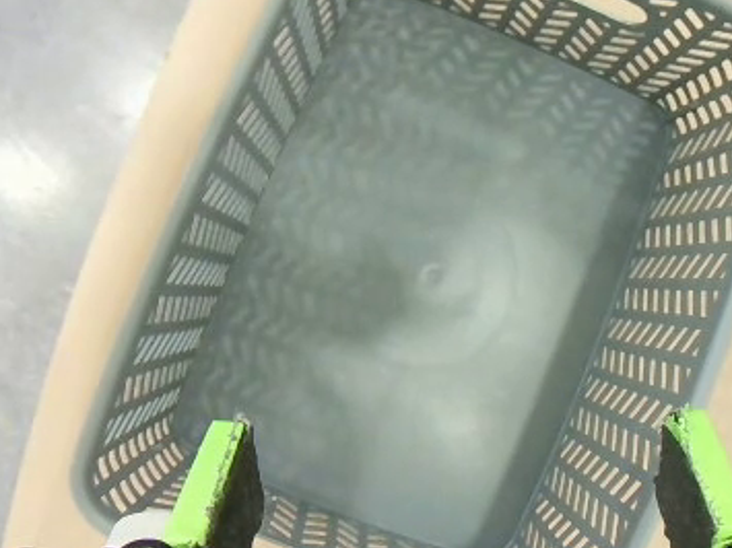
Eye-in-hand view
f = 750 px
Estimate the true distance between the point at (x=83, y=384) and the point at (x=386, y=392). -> 171 millimeters
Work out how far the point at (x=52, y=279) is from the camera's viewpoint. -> 1262 millimeters
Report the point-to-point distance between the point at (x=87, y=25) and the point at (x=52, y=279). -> 465 millimeters
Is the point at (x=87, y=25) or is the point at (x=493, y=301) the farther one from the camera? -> the point at (x=87, y=25)
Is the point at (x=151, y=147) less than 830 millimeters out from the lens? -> yes
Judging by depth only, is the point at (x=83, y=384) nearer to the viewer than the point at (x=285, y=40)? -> no
